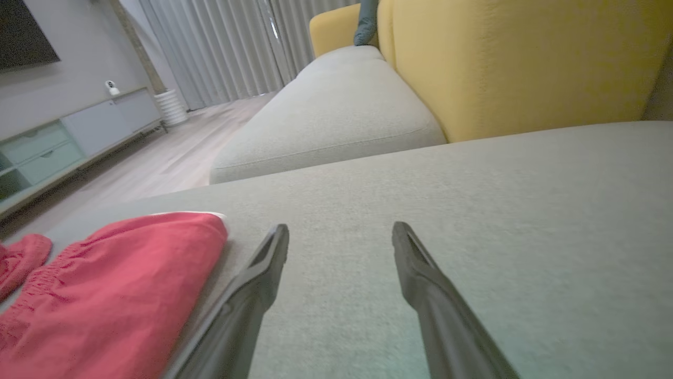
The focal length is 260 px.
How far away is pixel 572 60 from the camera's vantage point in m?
0.367

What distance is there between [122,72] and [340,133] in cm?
335.5

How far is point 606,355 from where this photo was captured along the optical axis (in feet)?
0.396

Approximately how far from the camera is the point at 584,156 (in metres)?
0.256

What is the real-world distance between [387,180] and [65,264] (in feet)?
0.968

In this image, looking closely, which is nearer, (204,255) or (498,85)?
(204,255)

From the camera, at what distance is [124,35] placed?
2.709 m

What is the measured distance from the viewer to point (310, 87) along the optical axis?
3.184ft

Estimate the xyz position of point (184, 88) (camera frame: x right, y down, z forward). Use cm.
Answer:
(-211.3, -169.3, 353.1)

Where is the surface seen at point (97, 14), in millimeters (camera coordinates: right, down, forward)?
(-2391, -1954, 2412)

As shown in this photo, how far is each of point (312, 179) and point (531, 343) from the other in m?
0.273

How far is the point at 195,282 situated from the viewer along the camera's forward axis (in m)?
0.196

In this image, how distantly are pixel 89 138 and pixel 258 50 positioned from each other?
2169 mm

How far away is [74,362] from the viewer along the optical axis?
142mm

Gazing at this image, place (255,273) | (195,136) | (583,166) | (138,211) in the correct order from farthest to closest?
1. (195,136)
2. (138,211)
3. (583,166)
4. (255,273)

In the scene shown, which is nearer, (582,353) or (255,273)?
(255,273)

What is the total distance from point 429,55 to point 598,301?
671mm

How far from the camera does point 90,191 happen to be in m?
1.786

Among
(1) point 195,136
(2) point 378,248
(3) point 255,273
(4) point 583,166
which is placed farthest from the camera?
(1) point 195,136

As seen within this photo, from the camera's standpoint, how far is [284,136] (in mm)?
600

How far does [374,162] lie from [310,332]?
244 mm

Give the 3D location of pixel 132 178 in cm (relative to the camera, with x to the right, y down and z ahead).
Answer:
(-142.5, -22.2, 177.6)

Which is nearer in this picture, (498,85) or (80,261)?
(80,261)
